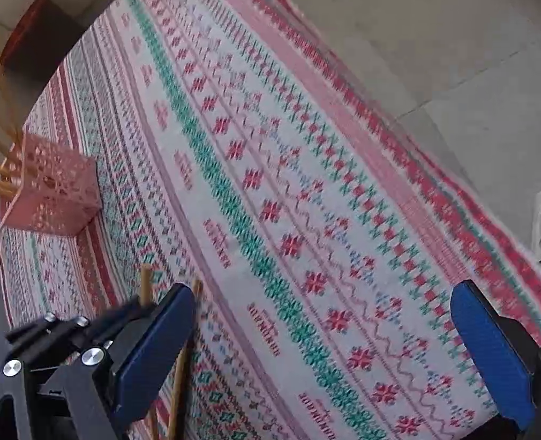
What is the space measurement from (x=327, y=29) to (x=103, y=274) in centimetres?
53.5

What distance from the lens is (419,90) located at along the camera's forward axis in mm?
443

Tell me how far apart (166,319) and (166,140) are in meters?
0.225

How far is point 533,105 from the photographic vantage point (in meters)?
0.358

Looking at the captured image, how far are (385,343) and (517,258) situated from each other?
103mm

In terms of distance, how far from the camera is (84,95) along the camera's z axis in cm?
37.4

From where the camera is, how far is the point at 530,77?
1.187 feet

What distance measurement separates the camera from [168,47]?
31.5 centimetres

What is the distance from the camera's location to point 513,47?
1.234 feet

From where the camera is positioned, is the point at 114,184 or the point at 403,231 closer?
the point at 403,231

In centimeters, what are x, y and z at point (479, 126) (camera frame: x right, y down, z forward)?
(29.9, -13.4, 39.6)

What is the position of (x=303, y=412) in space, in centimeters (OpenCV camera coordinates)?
(1.8, 13.2, 19.8)

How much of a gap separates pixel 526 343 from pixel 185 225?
0.789ft

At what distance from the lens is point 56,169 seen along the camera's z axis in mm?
273

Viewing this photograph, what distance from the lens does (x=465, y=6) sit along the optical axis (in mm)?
419

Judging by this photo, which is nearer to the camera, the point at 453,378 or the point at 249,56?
the point at 453,378

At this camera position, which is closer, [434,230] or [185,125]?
[434,230]

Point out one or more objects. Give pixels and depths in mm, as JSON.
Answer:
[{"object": "salmon-pink perforated holder", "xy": [53, 191], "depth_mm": 260}]
